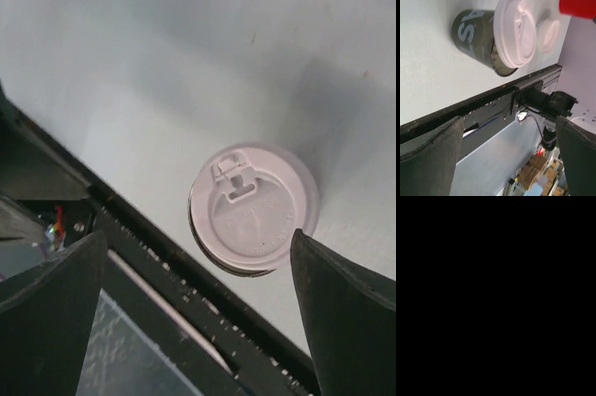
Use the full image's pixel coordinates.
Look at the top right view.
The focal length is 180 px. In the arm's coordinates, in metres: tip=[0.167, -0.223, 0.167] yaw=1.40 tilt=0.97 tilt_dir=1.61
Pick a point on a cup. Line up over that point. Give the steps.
Cup: at (473, 34)
Where the gripper would land: (404, 66)
Gap right in the picture ≈ 0.068 m
Gap up in the picture ≈ 0.031 m
Picture right, in the arm's axes = (cos(yaw), sin(yaw)) = (cos(1.40), sin(1.40)) = (0.170, 0.985)
Picture up, in the arm's axes = (-sin(yaw), cos(yaw)) = (-0.985, 0.170)
Move = gap right * picture right + gap up * picture up = 0.068 * (0.170, 0.985) + 0.031 * (-0.985, 0.170) = (-0.019, 0.072) m
Goal = tip + move = (0.167, -0.223) + (-0.019, 0.072) = (0.148, -0.151) m
Length of the move = sqrt((-0.019)^2 + 0.072^2) = 0.074 m
Lined up already (within 0.02 m)? 0.074 >= 0.02, so no
